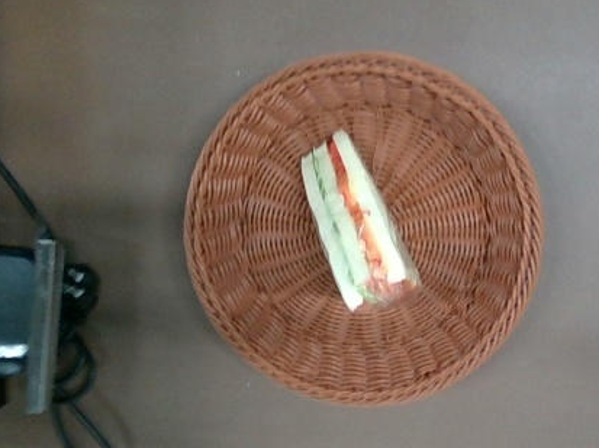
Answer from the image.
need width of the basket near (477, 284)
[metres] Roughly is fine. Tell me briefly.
The basket near (477, 284) is approximately 0.29 m in width.
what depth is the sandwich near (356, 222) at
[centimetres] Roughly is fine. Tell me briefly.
The estimated depth of the sandwich near (356, 222) from the camera is 41 cm.
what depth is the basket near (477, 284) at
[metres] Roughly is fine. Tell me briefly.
The distance between the lens and the basket near (477, 284) is 0.50 m.
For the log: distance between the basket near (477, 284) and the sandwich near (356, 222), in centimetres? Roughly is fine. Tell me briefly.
The distance of the basket near (477, 284) from the sandwich near (356, 222) is about 15 cm.
